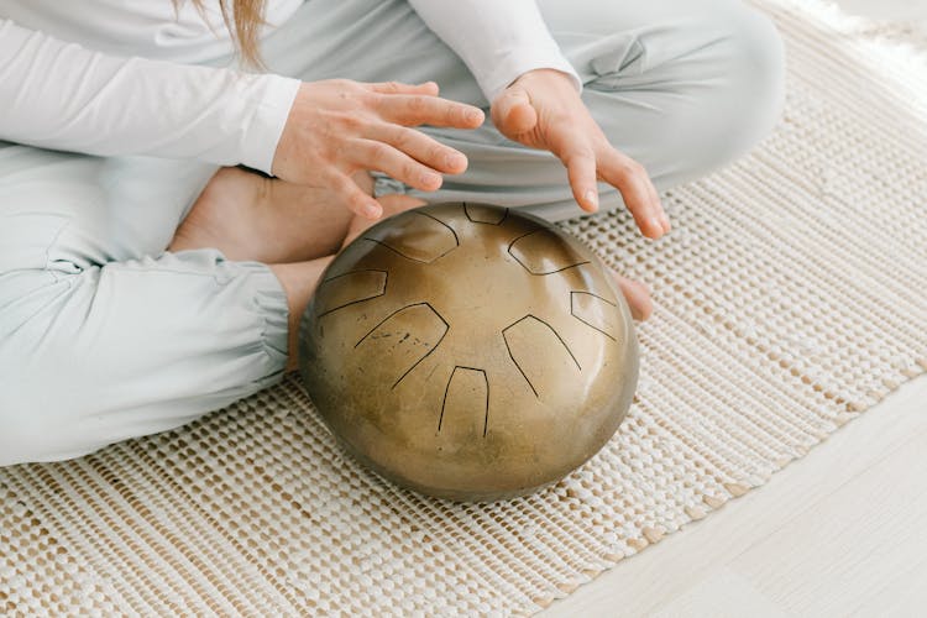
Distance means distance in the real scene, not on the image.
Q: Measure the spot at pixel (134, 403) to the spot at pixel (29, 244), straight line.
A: ~18 centimeters
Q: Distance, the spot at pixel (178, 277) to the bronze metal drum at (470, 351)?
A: ~31 centimeters
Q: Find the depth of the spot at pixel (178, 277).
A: ~167 centimeters
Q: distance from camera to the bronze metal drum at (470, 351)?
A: ~154 centimeters
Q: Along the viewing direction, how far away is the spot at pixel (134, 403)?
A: ~163 centimeters
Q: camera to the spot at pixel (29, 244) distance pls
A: ~161 centimeters
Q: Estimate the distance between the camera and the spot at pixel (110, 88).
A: ~162 centimeters
